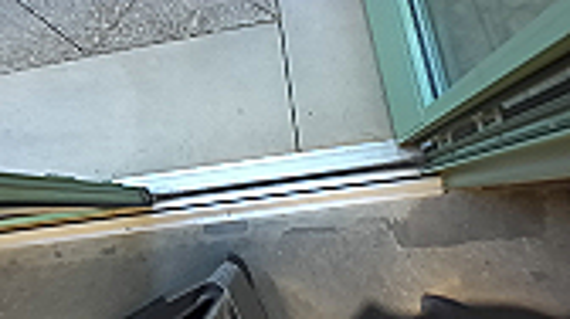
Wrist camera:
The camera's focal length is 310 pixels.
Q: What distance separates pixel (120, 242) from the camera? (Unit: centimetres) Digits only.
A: 109.9
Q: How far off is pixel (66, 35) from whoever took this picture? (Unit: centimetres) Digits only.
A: 110.6
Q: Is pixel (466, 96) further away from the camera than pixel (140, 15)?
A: No.
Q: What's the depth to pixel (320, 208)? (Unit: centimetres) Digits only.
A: 101.1
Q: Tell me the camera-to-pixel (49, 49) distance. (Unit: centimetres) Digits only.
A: 113.3
